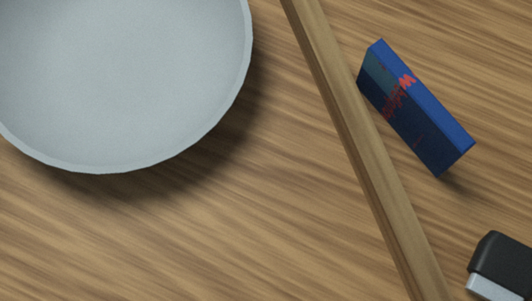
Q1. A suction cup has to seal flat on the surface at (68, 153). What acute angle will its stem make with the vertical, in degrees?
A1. 51

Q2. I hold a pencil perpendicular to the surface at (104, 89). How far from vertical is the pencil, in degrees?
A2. 0

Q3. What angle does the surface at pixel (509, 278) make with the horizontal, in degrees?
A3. 0

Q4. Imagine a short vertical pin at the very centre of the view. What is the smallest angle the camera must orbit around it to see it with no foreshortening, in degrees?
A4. 74

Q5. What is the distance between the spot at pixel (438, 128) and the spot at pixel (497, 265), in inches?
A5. 2.4

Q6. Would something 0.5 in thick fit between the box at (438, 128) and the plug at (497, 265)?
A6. Yep

